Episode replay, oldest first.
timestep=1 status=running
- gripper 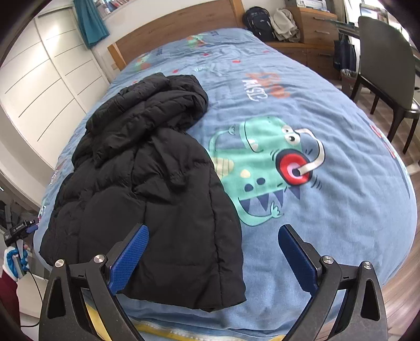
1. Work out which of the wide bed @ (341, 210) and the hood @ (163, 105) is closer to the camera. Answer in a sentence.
For the wide bed @ (341, 210) versus the hood @ (163, 105), closer to the camera is the wide bed.
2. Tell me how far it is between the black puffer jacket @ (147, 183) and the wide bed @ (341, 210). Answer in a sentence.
The wide bed @ (341, 210) lies at a distance from the black puffer jacket @ (147, 183) of about 28 centimetres.
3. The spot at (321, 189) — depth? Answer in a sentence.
The estimated depth of the spot at (321, 189) from the camera is 20 centimetres.
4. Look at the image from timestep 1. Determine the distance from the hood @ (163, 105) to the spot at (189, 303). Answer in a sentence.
The estimated distance from the spot at (189, 303) to the hood @ (163, 105) is 33 centimetres.
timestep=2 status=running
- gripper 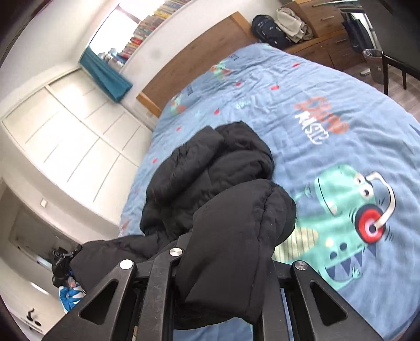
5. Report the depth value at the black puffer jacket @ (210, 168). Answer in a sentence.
The camera sees the black puffer jacket @ (210, 168) at a depth of 38 centimetres.
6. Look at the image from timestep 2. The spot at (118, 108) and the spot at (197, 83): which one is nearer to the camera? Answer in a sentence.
Of the spot at (118, 108) and the spot at (197, 83), the one in front from the camera's view is the spot at (197, 83).
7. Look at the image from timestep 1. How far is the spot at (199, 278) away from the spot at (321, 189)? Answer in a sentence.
The spot at (199, 278) and the spot at (321, 189) sit about 20 centimetres from each other.
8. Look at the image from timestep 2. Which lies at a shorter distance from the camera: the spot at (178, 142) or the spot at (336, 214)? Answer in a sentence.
Depth-wise, of the spot at (178, 142) and the spot at (336, 214), the nearer is the spot at (336, 214).
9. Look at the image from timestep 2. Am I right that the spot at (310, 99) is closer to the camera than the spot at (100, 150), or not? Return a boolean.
true
